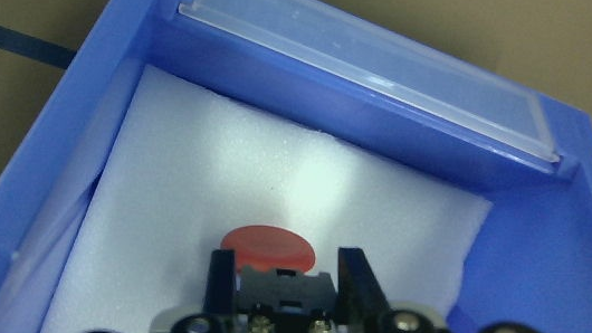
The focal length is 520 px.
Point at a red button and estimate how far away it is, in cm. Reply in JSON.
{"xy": [264, 248], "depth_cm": 20.9}
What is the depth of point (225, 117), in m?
0.23
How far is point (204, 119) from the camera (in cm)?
22.5
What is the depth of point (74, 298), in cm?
22.5
